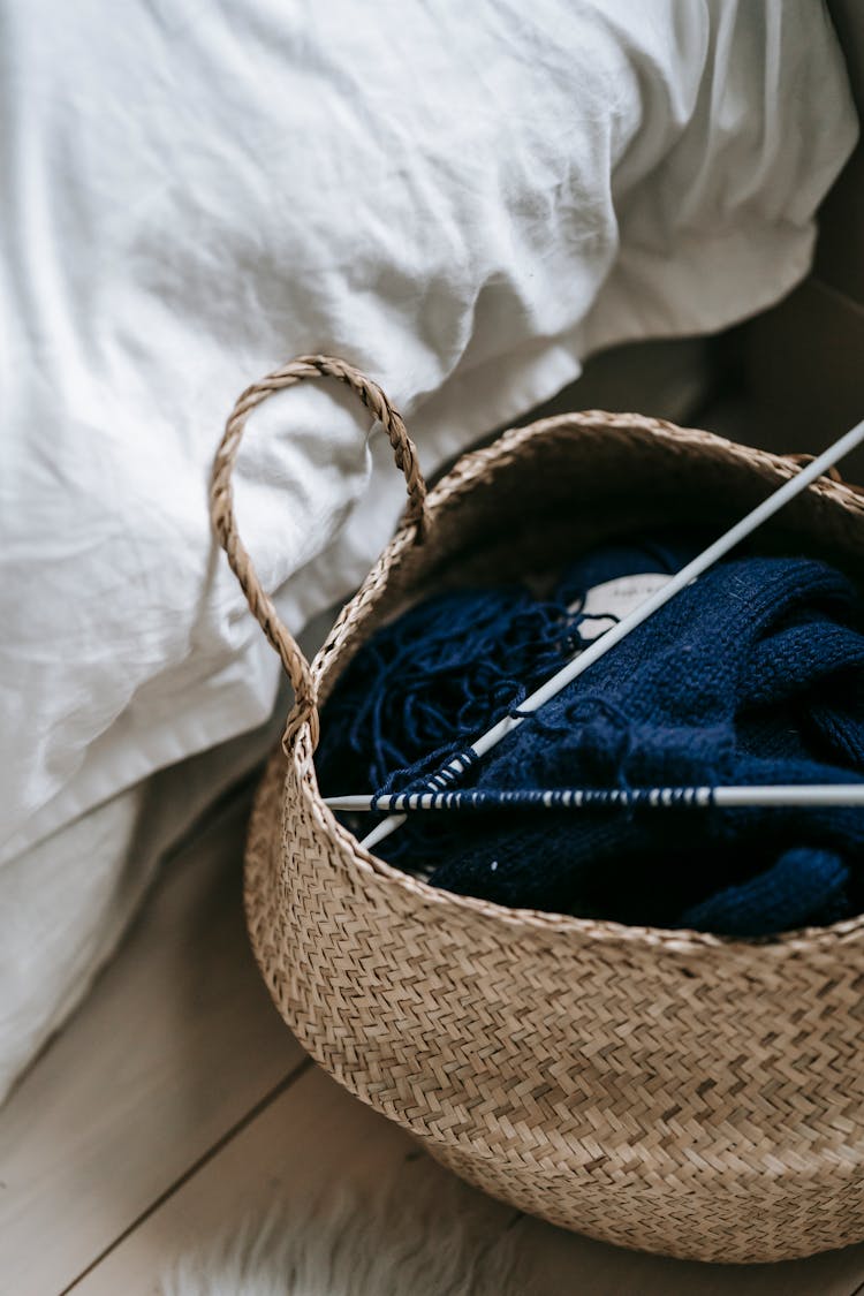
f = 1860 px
Tell me the distance between the surface at [630, 493] and the braided basket handle at [229, 518]. In inches, please. Leave out the unit.
Answer:
9.2
Can you tell how far the surface at [434, 106] is from the camera in inches? Leave out the unit.
Answer:
27.4
Give me the depth of the braided basket handle at [229, 518]. In inches, please. Leave out the unit.
Answer:
26.5
For this photo, is the surface at [744, 1043] or the surface at [38, 897] closer to the camera?
Answer:
surface at [744, 1043]
Need depth of the paper label tag from the camera. In inches, please. Leave out the unit.
Answer:
31.2
Find the real distance, not the image one, between the surface at [744, 1043] and the paper label tag at [616, 600]. In inches, please. Leave out the unit.
Answer:
8.4
Give me the range from the camera to the surface at [630, 493]. In inches, please. Leave out the unit.
Answer:
33.0
